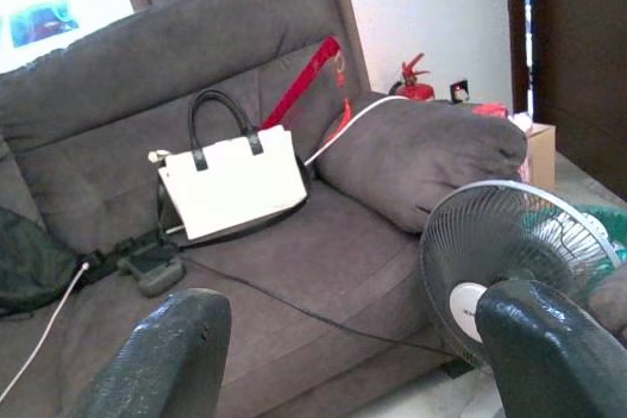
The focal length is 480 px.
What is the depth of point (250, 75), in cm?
120.4
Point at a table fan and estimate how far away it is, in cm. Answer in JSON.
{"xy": [499, 231], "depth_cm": 67.9}
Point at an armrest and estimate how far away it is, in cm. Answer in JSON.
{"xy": [411, 151], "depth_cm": 90.2}
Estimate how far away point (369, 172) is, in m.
0.98
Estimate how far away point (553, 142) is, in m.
1.16
